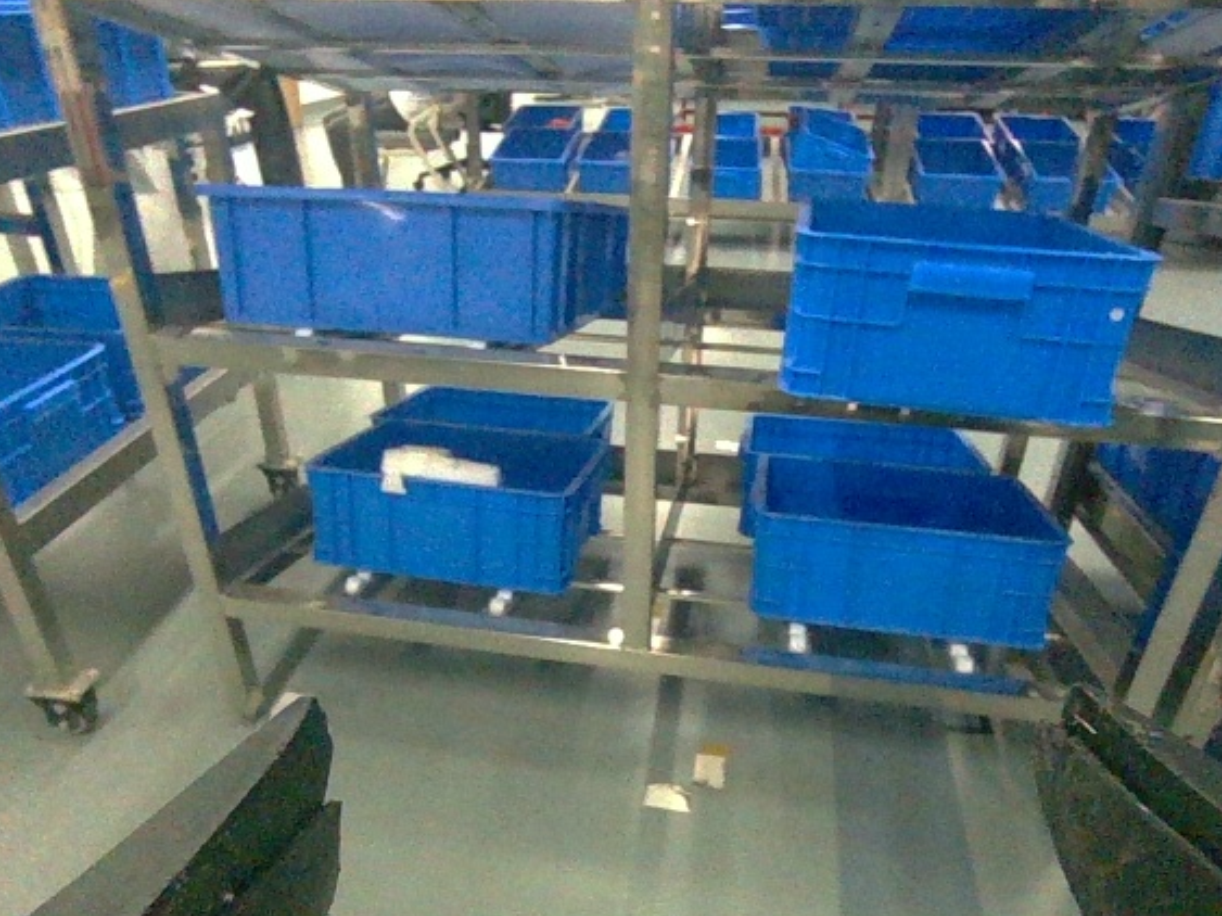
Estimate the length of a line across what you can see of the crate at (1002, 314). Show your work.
Actual size ≈ 31.0 cm
Edges: (793, 292), (1129, 328)
Size in the image = sqrt((1129 - 793)^2 + (328 - 292)^2) = 338 px
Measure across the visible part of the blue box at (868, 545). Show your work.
Actual size ≈ 41.5 cm
Edges: (753, 532), (1059, 568)
Size in the image = sqrt((1059 - 753)^2 + (568 - 532)^2) = 308 px
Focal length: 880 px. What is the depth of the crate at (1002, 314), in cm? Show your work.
Depth = focal length * actual size / size in the image = 880 * 31.0 / 338 = 80.7 cm
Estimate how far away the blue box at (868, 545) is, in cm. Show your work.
Depth = focal length * actual size / size in the image = 880 * 41.5 / 308 = 118.6 cm
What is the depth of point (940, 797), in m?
1.34
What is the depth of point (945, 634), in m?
1.26
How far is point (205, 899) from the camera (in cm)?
7.3
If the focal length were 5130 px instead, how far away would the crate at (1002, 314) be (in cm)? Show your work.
Depth = focal length * actual size / size in the image = 5130 * 31.0 / 338 = 470.5 cm
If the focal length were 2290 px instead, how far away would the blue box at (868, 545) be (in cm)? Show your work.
Depth = focal length * actual size / size in the image = 2290 * 41.5 / 308 = 308.6 cm
